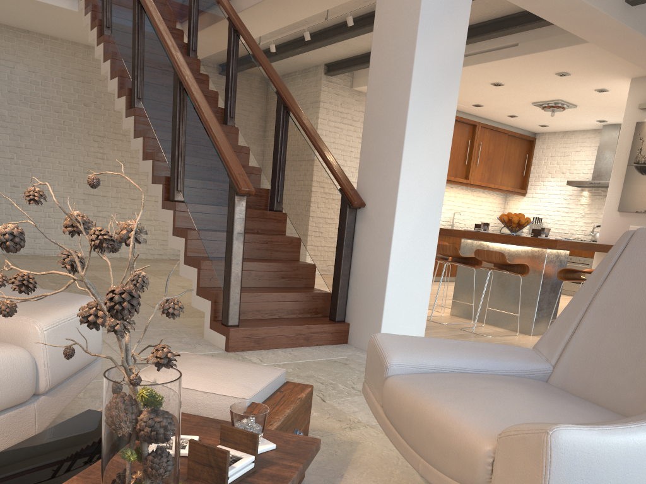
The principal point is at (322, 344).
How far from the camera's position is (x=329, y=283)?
4220 mm

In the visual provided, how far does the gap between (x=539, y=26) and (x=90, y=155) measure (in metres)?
5.95

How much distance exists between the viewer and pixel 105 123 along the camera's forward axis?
782 centimetres

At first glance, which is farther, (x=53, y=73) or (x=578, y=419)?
(x=53, y=73)

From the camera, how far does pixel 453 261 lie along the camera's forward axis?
539cm

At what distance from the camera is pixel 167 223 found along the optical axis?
8.69 meters

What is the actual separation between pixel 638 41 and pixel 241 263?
4.33m

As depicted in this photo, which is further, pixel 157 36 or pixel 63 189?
pixel 63 189

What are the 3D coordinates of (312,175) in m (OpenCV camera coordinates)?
(-0.08, -1.33, 4.32)

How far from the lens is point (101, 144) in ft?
25.8

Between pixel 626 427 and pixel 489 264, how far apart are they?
179 inches

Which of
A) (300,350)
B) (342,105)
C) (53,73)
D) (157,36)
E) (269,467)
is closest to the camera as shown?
(269,467)

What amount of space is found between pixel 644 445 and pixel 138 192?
827 cm

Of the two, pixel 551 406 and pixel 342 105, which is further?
pixel 342 105

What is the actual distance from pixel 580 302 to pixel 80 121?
767cm

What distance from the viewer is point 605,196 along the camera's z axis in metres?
9.37

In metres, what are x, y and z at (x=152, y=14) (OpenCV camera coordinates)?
(-1.35, -2.62, 4.37)

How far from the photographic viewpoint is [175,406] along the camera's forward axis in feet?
2.78

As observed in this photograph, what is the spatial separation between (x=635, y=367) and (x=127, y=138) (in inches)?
315

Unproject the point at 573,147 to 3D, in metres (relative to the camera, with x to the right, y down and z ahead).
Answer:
(4.44, -3.51, 9.77)

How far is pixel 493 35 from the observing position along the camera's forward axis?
568cm

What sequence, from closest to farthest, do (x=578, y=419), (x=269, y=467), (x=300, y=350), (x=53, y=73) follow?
1. (x=269, y=467)
2. (x=578, y=419)
3. (x=300, y=350)
4. (x=53, y=73)

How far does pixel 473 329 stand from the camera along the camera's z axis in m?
5.11
